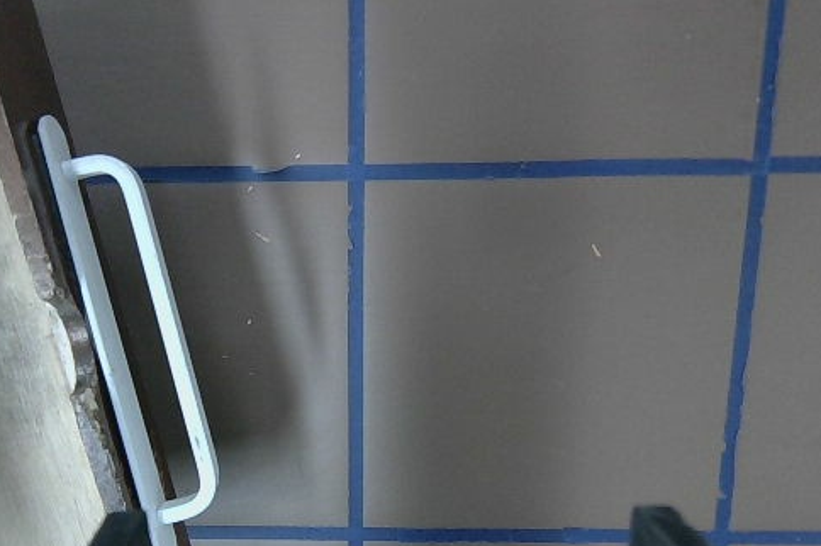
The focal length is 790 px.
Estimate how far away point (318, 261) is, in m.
0.489
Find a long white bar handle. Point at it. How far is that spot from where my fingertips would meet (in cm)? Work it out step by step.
Where the fingertips would meet: at (387, 527), depth ≈ 15.9 cm
Long white bar handle: at (67, 172), depth ≈ 33.5 cm
Ahead = object depth − fingertip depth = 33.5 − 15.9 = 17.6 cm
Right of the fingertips ≈ -12.3 cm
Down from the fingertips ≈ -10.7 cm
Distance = √(ahead² + right² + down²) = √(17.6² + (-12.3)² + (-10.7)²) = 24.0 cm
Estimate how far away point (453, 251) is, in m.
0.483
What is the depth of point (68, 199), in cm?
33.5
